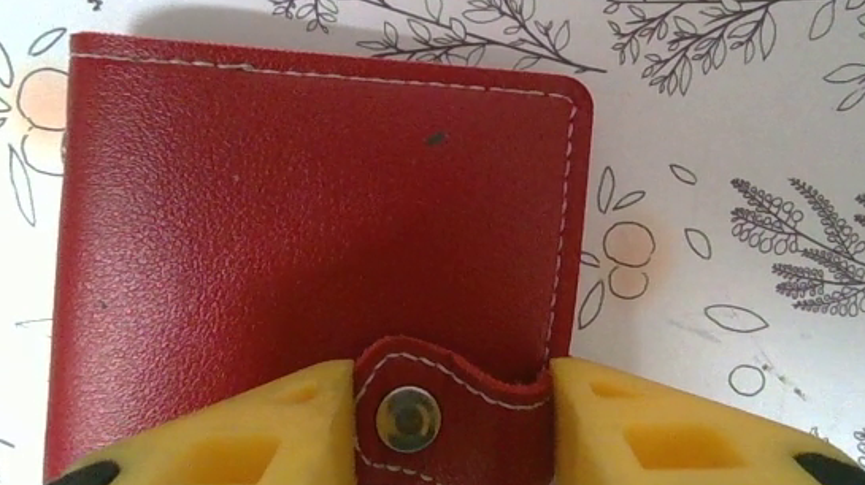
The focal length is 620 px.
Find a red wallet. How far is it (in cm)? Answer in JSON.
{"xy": [276, 213], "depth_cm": 8.7}
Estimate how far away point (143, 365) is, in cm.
8.7
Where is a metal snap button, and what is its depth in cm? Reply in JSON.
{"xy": [407, 419], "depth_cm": 8.3}
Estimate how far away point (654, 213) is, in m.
0.104
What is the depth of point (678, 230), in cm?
10.4
